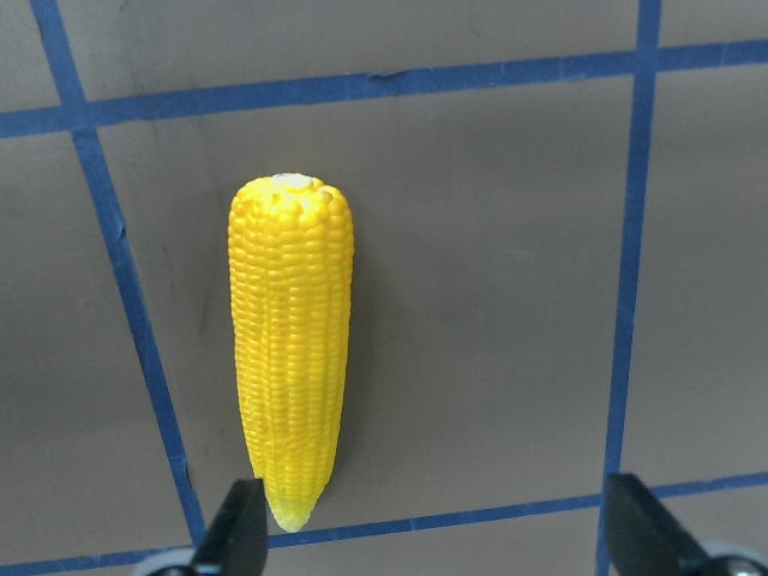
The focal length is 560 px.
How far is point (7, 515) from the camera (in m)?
0.30
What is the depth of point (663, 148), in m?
0.25
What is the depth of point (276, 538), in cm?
32.0
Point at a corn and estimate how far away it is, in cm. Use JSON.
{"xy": [292, 245], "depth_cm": 20.7}
